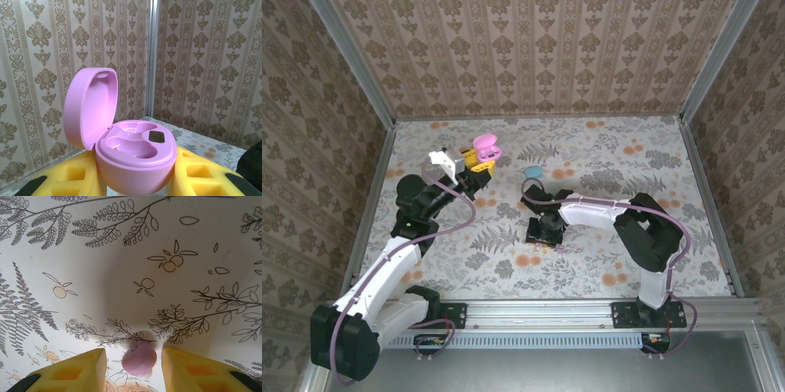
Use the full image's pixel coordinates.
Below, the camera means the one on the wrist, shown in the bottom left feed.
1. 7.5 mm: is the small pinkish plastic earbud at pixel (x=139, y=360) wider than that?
yes
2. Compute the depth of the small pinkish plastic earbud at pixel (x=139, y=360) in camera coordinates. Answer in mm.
~86 mm
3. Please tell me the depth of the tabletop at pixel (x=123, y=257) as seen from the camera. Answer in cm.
~7 cm
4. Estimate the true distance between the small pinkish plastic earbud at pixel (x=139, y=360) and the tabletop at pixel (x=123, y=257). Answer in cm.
~5 cm
